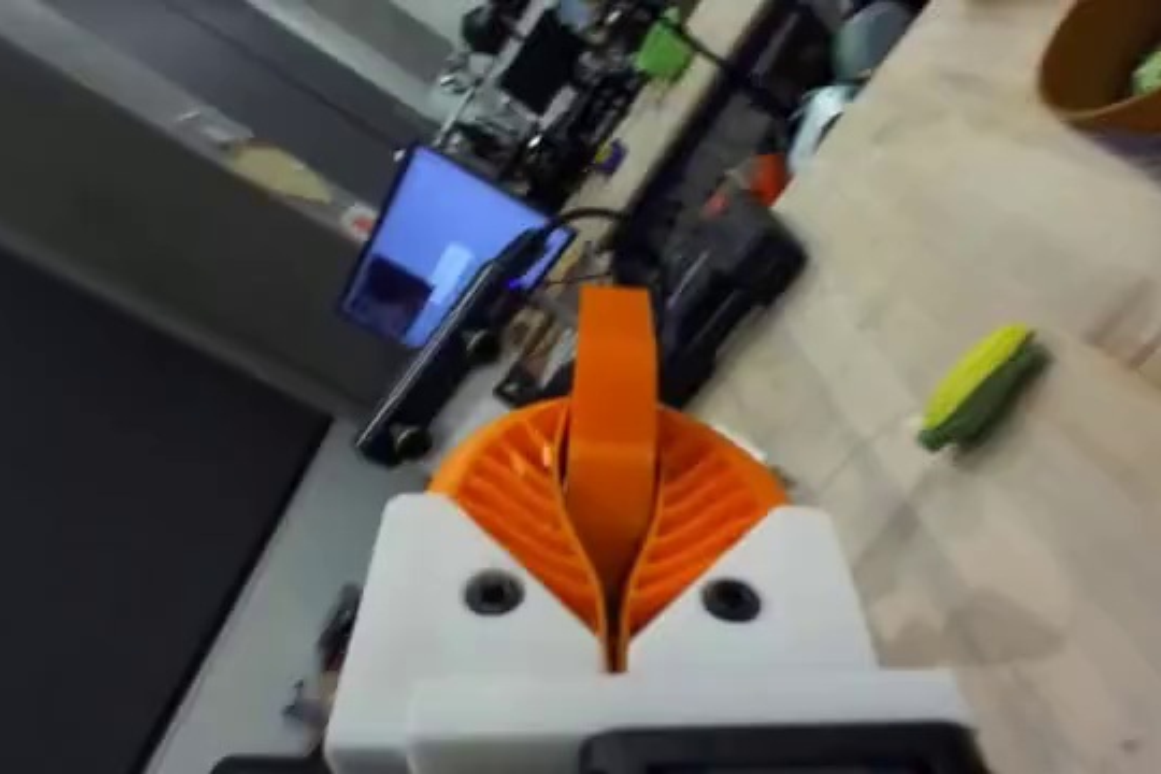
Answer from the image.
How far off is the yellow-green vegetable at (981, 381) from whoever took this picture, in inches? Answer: 18.1
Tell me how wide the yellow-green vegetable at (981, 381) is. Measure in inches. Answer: 1.6
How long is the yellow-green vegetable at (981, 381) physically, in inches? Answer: 3.6
